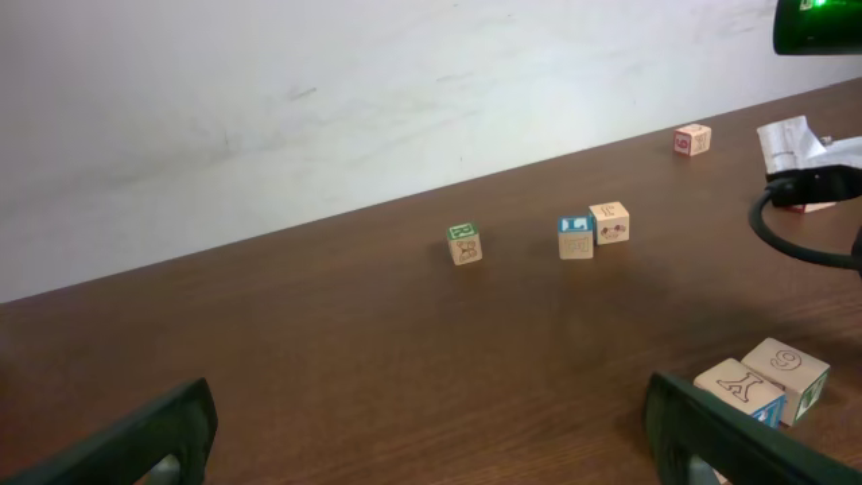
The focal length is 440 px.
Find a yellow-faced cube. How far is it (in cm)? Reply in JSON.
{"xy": [462, 235], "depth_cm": 44.5}
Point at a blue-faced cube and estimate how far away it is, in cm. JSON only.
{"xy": [575, 227], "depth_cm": 41.1}
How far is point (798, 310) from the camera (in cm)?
31.0
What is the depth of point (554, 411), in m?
0.281
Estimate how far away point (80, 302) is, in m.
0.561
